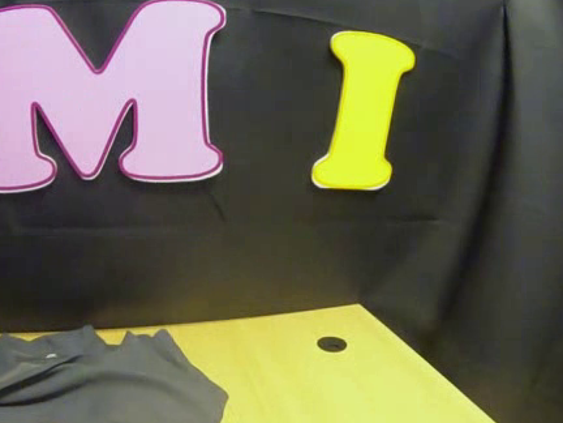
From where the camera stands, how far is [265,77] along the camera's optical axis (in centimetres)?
62.0

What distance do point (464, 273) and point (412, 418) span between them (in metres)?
0.46

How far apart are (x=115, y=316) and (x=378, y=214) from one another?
0.54m

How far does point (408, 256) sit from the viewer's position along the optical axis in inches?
34.69

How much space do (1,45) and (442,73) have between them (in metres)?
0.75

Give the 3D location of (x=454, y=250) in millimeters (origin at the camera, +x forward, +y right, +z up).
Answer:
(881, 391, -83)

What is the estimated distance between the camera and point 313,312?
2.798 feet

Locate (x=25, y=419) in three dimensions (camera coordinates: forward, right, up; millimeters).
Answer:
(410, -322, -310)

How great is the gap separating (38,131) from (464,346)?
0.94m

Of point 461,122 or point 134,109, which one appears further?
point 461,122

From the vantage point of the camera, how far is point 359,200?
77.1 centimetres

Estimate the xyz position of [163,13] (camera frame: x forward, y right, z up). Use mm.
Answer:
(522, -145, 324)

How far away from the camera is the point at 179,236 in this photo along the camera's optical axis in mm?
662

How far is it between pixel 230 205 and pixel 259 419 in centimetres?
37.2

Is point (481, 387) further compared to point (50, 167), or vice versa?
point (481, 387)

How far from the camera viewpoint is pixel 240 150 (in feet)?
2.11

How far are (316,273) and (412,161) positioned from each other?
0.31 metres

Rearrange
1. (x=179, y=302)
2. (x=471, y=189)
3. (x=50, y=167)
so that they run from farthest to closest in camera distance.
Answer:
1. (x=471, y=189)
2. (x=179, y=302)
3. (x=50, y=167)

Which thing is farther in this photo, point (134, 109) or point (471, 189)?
point (471, 189)

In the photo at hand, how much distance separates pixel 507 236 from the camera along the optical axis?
79.4 cm

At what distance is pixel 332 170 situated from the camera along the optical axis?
72.4 centimetres

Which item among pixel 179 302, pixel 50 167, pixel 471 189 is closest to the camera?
pixel 50 167

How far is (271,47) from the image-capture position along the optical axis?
0.61m
